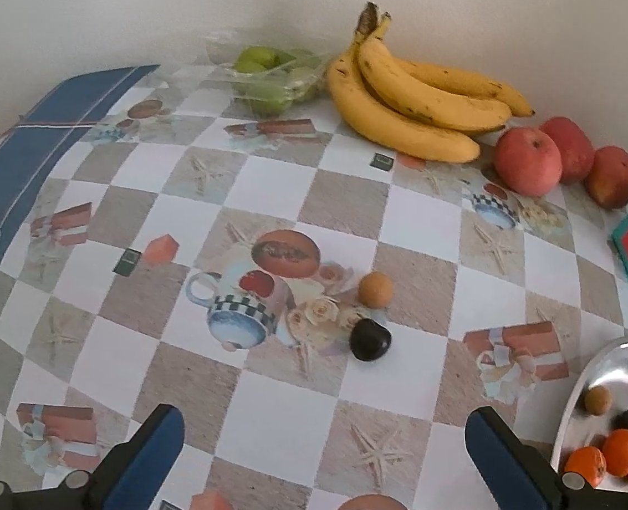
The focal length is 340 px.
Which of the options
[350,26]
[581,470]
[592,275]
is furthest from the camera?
[350,26]

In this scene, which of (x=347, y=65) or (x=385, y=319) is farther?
(x=347, y=65)

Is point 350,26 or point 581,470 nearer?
point 581,470

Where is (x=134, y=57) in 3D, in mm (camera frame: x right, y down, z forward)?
(-299, -346, 448)

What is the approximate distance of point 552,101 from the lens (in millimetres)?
331

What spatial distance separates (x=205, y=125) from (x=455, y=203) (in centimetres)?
27.4

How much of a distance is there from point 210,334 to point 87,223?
7.22 inches

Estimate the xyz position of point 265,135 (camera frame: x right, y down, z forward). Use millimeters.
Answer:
(-49, -125, 335)

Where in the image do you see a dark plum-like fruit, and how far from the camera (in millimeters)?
(369,340), 209 millimeters

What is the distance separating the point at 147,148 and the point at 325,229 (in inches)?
8.70

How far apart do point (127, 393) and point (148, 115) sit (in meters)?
0.33

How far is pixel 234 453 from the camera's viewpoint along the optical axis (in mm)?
187

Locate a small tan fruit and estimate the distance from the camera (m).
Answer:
[374,290], 0.227 m

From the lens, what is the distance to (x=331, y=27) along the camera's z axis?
36.3cm

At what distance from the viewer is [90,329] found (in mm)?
229

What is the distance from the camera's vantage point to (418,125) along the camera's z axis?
0.994 feet

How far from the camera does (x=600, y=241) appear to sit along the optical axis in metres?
0.28

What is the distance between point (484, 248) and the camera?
268 millimetres

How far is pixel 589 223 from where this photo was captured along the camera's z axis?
0.30 metres
